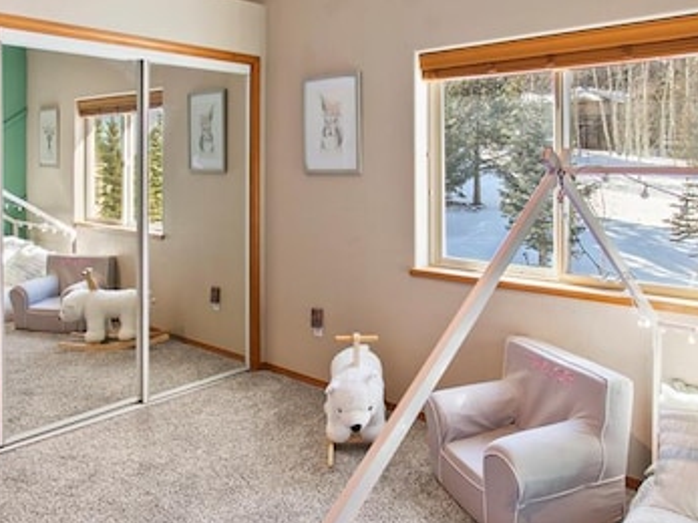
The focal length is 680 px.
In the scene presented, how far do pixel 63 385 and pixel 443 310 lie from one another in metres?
2.07

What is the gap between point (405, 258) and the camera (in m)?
3.75

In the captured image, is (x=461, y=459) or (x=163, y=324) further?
(x=163, y=324)

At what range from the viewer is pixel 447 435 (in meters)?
2.86

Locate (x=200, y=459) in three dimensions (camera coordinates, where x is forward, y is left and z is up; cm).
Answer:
(319, 69, -92)

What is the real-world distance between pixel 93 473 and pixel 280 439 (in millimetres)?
877

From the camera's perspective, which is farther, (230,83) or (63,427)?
(230,83)

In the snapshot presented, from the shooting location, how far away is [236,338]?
4.48 m

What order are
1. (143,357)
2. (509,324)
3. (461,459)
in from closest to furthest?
(461,459) < (509,324) < (143,357)

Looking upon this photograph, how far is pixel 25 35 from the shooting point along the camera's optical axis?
331 centimetres

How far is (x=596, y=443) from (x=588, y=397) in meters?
0.18

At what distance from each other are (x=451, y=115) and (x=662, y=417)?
1.95 metres

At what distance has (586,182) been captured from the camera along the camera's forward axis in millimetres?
3084

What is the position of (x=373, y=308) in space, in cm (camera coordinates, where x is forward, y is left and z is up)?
(392, -14, -27)

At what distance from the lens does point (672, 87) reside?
9.21 feet

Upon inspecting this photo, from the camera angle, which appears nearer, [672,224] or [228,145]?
[672,224]

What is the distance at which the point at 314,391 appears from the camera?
416 centimetres

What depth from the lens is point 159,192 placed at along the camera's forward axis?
12.9 ft

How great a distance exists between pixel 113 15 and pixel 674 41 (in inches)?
108

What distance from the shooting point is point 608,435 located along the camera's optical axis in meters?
2.47

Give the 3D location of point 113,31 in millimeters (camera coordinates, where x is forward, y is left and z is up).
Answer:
(3623, 1237, 1213)

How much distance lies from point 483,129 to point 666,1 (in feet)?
3.47

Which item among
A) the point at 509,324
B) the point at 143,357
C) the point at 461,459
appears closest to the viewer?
the point at 461,459
